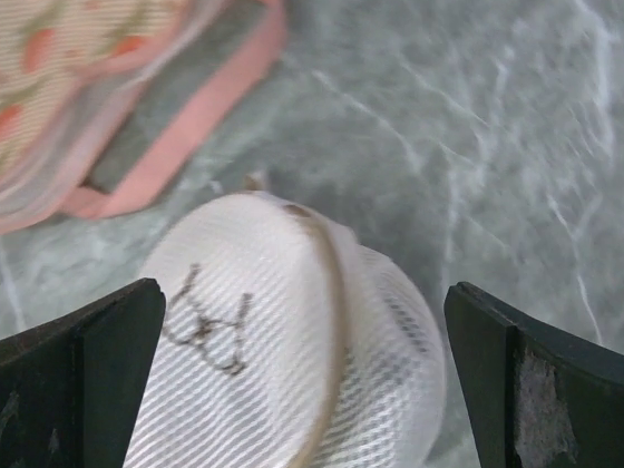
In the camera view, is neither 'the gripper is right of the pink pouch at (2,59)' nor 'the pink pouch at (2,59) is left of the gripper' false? yes
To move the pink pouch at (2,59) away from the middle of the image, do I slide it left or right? left
